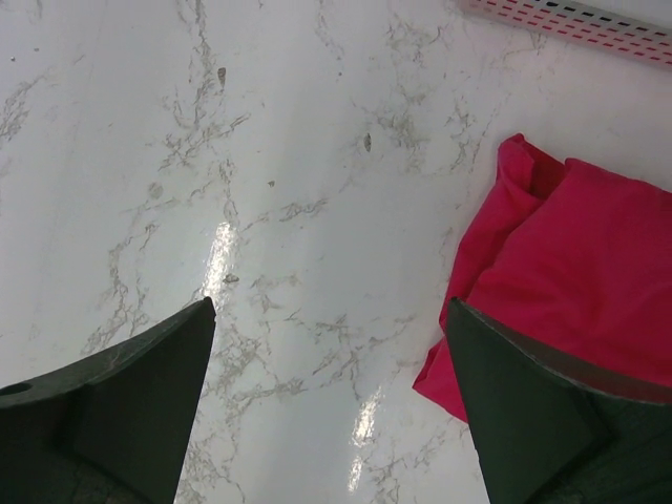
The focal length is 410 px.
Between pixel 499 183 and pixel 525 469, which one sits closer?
pixel 525 469

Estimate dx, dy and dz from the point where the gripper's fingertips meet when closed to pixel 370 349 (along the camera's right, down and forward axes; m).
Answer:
(0.030, 0.053, 0.166)

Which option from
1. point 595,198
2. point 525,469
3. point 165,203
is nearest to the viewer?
point 525,469

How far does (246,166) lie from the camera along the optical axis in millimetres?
324

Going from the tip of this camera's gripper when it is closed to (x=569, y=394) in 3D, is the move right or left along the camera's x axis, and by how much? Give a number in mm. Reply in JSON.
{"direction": "right", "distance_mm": 43}

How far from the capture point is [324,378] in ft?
1.05

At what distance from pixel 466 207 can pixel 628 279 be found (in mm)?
111

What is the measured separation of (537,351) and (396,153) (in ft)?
0.78

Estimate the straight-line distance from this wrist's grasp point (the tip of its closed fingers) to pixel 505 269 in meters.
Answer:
0.17

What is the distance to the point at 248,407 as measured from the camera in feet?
1.07

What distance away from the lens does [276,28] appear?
31.9 cm

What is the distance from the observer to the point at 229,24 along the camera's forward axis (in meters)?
0.32

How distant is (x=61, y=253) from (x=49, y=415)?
335mm

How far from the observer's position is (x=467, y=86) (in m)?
0.30

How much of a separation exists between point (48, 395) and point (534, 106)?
33.0 centimetres

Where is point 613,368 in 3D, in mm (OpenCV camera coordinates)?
(187, 77, 271)

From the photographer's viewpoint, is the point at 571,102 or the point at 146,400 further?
the point at 571,102

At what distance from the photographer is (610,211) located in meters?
0.24

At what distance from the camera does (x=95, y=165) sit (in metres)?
0.34

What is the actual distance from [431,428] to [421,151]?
0.21m

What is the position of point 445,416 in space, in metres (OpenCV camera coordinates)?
(0.084, 0.124, 0.309)

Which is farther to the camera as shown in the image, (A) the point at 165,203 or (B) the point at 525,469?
(A) the point at 165,203

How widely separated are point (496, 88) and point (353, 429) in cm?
28.0

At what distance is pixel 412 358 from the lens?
1.021ft

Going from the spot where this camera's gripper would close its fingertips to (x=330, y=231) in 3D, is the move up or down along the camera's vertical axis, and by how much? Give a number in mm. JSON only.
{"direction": "up", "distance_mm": 37}

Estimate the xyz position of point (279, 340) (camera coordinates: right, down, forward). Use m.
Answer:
(-0.042, 0.069, 0.322)

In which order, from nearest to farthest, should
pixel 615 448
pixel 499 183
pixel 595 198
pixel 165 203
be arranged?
pixel 615 448
pixel 595 198
pixel 499 183
pixel 165 203
